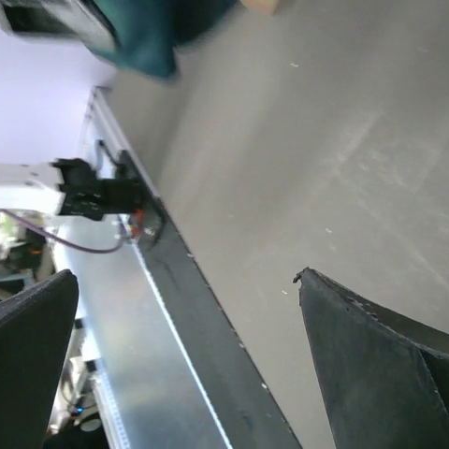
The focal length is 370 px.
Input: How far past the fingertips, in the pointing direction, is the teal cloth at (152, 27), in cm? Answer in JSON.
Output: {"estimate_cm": 15.6}
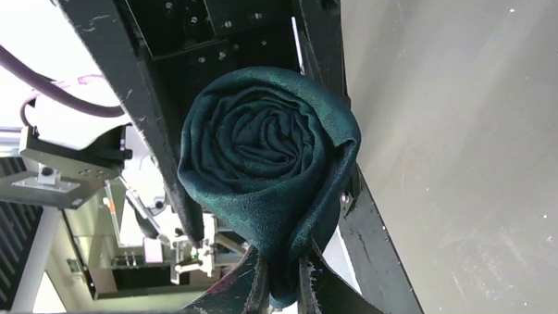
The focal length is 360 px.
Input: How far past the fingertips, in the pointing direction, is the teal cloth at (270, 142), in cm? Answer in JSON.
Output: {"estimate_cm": 2.2}
